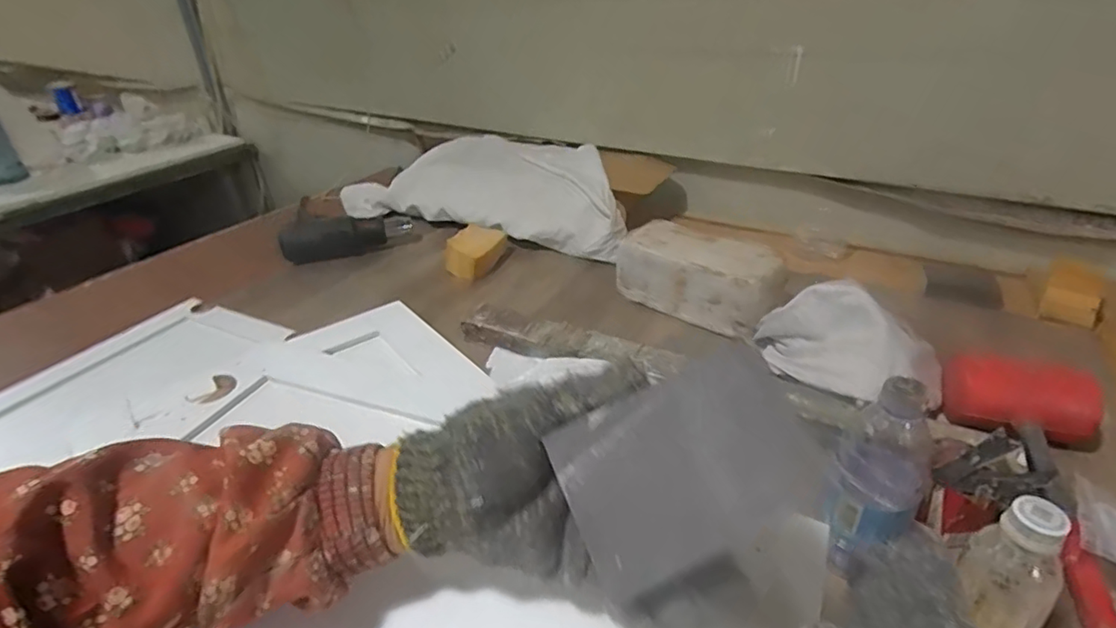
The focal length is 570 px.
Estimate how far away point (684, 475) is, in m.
0.23
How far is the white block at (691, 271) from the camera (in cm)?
84.8
